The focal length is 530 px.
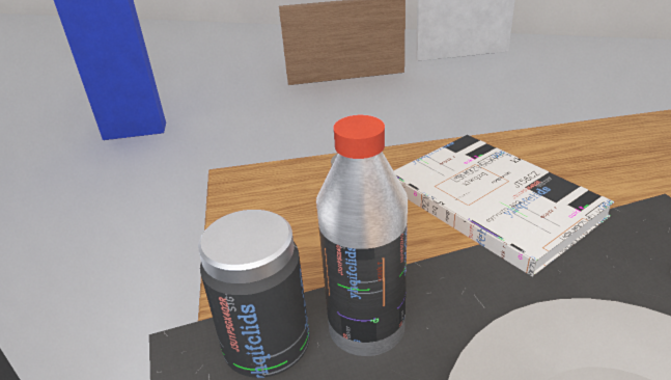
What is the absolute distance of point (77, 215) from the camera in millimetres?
1884

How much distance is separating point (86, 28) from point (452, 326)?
2.091 m

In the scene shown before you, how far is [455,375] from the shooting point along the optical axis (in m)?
0.339

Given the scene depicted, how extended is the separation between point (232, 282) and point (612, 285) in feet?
0.998

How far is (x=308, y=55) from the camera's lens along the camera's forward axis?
2.643 m

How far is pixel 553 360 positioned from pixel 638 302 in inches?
4.04

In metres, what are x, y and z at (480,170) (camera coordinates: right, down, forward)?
(0.150, -0.020, 0.540)

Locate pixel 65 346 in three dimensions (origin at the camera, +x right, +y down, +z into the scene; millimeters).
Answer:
(-692, 402, 1404)

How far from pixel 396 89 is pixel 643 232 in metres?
2.197

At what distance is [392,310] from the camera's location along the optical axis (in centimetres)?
36.3

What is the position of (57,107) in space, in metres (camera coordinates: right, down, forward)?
(-1.345, -0.400, 2.646)

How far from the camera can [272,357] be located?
1.170ft

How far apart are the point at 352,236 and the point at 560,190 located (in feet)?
0.913

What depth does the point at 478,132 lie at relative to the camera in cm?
220.5

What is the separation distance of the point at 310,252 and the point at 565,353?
22.4 cm

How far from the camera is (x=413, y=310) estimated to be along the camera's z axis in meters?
0.413

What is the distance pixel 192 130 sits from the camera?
7.764 ft

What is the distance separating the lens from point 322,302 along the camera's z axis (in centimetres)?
42.7
